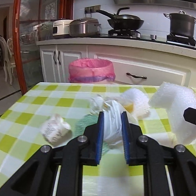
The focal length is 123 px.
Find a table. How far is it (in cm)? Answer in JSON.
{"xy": [14, 113], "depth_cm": 31.7}
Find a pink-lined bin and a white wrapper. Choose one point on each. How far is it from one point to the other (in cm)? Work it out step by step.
Pink-lined bin: pixel (91, 70), depth ≈ 56.4 cm
White wrapper: pixel (112, 124), depth ≈ 12.7 cm
Difference in the image plane ≈ 15.2 cm
Depth difference = 56.4 - 12.7 = 43.7 cm
Straight-line distance = √(difference in the image plane² + depth difference²) = √(15.2² + 43.7²) = 46.3 cm
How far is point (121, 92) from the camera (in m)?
0.50
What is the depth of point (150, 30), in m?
1.10
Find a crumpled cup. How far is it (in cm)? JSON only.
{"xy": [55, 129], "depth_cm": 23.4}
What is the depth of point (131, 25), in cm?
84.9
